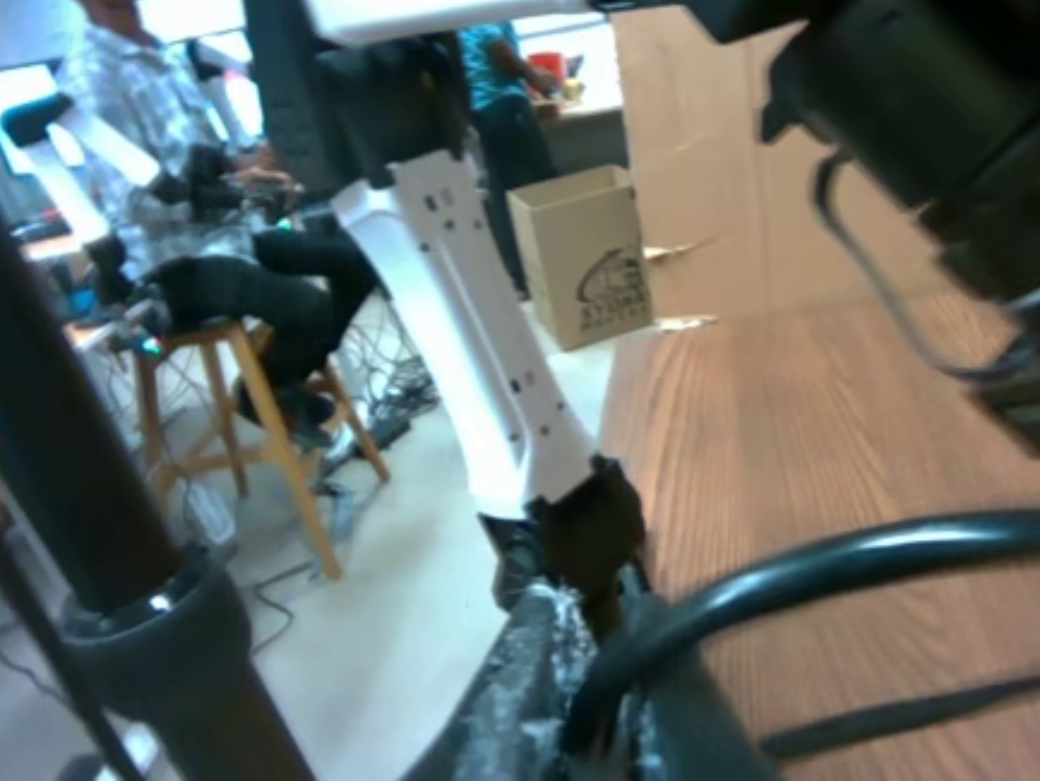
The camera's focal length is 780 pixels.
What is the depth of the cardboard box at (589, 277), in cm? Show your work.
Actual span ~ 68.4 cm
Edge pixels: (565, 177), (605, 338)
Span in pixels = sqrt((605 - 565)**2 + (338 - 177)**2) = 166 px
Distance = focal length * actual span / span in pixels = 780 * 68.4 / 166 = 321.4 cm
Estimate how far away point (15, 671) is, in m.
1.867
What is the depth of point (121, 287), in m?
1.602
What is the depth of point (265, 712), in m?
0.175
